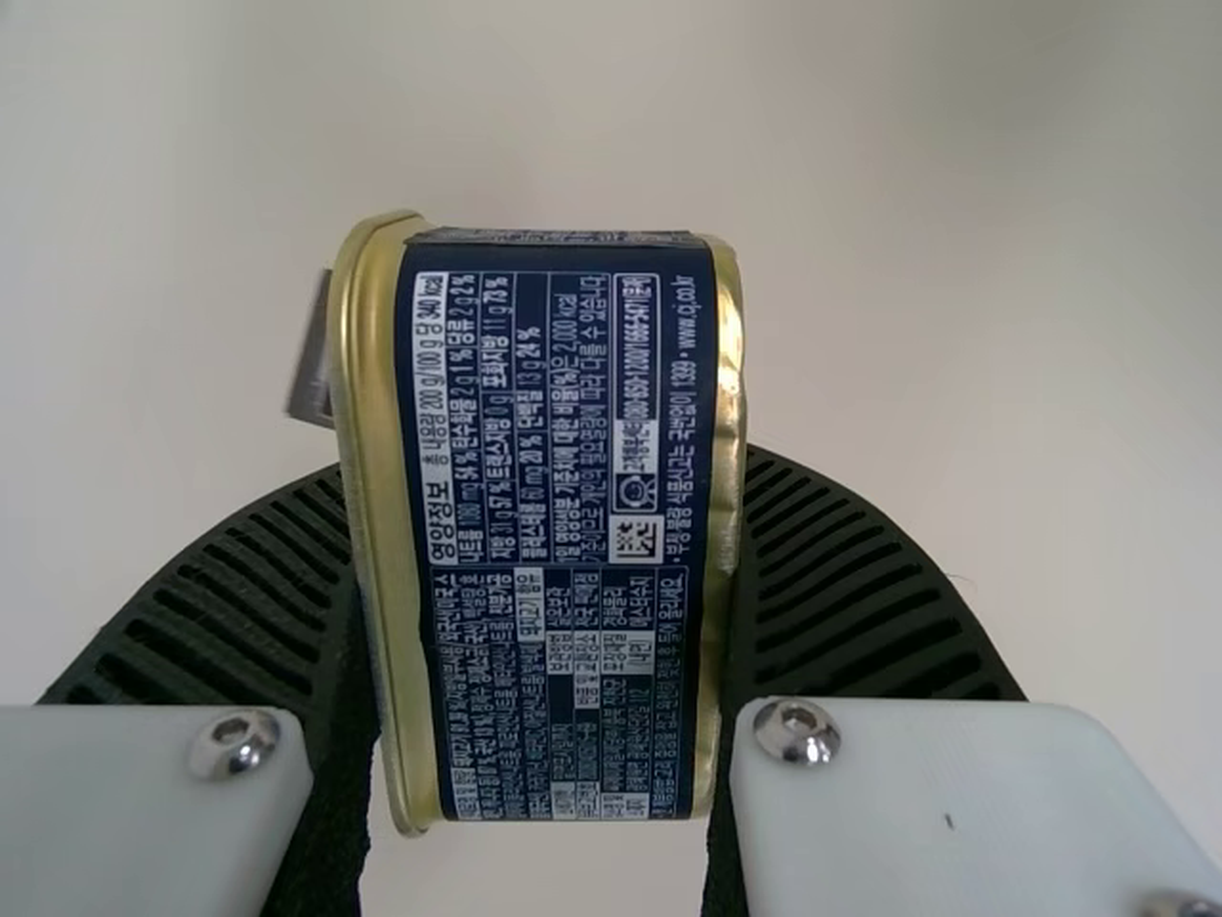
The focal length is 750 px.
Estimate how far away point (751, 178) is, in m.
0.276
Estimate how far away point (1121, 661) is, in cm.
24.9
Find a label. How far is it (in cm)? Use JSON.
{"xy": [545, 459], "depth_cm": 9.1}
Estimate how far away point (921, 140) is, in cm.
26.6
